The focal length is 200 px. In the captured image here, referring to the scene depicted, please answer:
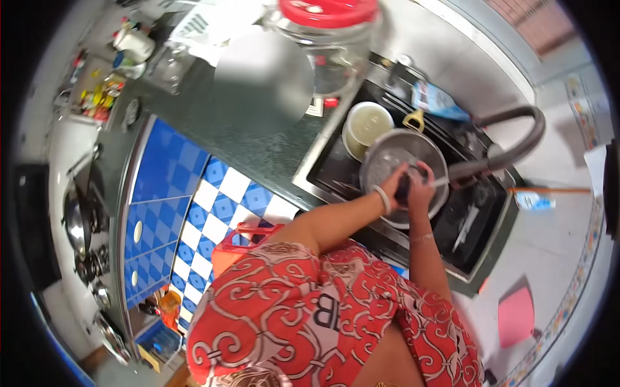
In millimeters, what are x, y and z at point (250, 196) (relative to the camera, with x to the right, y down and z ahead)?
(-442, 49, 1282)

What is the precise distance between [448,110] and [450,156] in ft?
0.521

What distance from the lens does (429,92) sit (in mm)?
440

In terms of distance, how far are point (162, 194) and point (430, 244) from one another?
172.3 centimetres

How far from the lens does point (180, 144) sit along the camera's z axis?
4.173 feet

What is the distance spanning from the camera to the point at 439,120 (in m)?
0.496

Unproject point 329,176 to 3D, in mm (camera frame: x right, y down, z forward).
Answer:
(48, -46, 714)

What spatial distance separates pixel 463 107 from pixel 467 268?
552mm

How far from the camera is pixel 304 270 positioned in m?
0.212

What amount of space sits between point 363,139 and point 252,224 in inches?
38.41

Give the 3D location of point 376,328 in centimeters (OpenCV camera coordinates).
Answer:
(6.3, 14.8, 16.4)

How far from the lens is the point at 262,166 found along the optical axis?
52.5 cm

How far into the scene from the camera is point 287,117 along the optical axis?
0.509 meters

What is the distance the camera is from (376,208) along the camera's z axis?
0.407m

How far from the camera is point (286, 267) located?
7.89 inches

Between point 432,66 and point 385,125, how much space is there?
0.855 feet

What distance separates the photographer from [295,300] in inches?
5.95
